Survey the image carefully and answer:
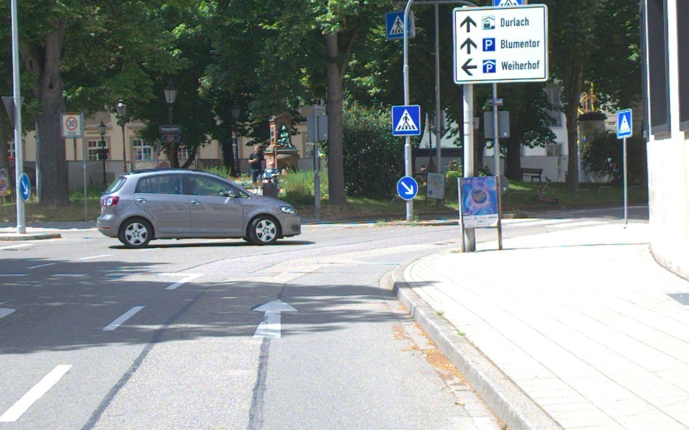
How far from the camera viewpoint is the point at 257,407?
10.8m

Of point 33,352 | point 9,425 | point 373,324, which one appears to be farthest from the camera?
point 373,324

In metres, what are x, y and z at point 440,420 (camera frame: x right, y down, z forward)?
(0.56, 1.20, 10.32)

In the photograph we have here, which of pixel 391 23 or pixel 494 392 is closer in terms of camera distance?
pixel 494 392

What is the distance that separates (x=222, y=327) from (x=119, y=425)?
6.39 metres

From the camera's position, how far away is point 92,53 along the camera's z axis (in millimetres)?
54588

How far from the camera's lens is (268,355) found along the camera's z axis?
14152 millimetres

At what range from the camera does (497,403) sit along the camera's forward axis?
11.0 metres

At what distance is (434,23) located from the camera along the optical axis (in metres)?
60.6

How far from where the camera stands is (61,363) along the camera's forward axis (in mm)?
13305

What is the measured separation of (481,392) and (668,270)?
10.9 metres

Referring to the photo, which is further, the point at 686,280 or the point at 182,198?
the point at 182,198

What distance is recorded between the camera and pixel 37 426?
10.0m

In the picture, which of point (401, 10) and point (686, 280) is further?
point (401, 10)

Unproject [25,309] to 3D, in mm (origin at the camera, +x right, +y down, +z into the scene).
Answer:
(-3437, 1007, 18693)

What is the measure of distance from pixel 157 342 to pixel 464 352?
301 cm

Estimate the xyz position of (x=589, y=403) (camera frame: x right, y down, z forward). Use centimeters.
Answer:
(140, 107, 1000)

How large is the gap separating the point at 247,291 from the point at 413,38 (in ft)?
97.5

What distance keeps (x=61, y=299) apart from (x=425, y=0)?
114ft

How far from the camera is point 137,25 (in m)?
52.4

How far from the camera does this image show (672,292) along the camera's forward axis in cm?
1785

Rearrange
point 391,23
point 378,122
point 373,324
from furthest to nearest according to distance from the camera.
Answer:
1. point 378,122
2. point 391,23
3. point 373,324

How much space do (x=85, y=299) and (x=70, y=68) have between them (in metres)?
30.3
